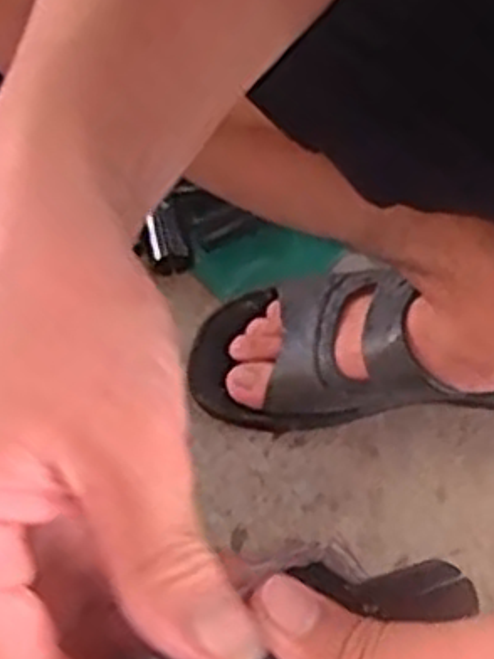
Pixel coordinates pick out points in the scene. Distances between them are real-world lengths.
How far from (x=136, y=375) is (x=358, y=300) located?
0.480m

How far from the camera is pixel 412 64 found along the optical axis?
1.682 ft

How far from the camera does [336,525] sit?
70.0cm

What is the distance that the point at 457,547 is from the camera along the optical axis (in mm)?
690

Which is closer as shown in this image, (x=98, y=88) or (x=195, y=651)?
(x=195, y=651)

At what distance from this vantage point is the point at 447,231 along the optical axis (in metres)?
0.580

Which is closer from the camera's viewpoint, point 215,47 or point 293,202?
point 215,47

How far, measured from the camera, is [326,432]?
0.729m

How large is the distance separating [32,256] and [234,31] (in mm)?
118

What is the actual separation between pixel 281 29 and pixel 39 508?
0.188 m

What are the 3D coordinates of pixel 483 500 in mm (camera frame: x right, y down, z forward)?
(165, 119, 703)

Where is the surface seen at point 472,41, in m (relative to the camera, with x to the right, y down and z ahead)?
(0.108, -0.135, 0.508)

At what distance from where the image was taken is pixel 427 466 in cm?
71.5

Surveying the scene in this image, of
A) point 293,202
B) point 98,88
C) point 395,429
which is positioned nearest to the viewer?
point 98,88

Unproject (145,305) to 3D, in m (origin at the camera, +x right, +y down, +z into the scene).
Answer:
(-0.025, -0.005, 0.261)

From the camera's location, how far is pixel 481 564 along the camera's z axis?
2.241ft

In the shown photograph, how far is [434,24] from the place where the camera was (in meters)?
0.508

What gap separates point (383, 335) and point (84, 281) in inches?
17.47

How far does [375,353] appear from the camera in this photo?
2.242 ft

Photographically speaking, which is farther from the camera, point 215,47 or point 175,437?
point 215,47

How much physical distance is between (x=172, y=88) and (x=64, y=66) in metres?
0.042

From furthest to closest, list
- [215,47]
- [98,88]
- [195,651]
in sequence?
[215,47], [98,88], [195,651]

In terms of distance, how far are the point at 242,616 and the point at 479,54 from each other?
35.3cm
